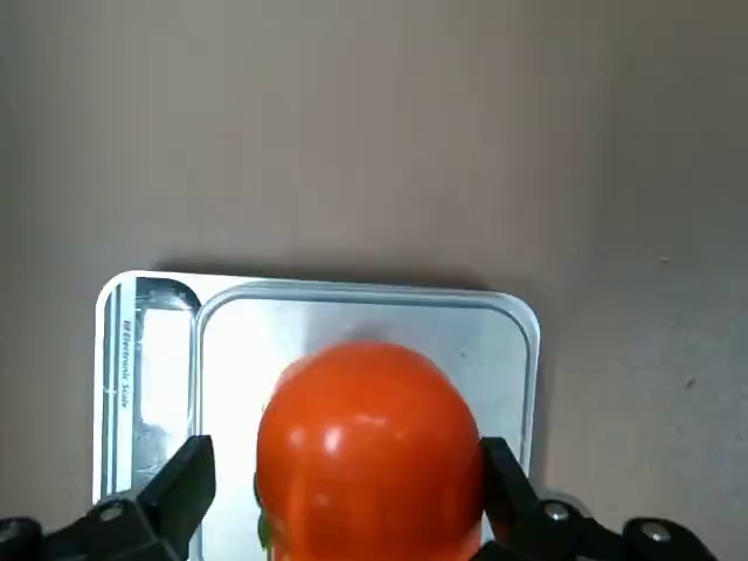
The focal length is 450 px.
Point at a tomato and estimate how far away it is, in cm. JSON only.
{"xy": [368, 456], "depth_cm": 11.7}
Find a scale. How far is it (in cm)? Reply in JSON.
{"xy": [239, 362], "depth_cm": 19.5}
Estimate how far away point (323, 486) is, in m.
0.117
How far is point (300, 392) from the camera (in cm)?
12.8
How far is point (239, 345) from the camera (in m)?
0.194
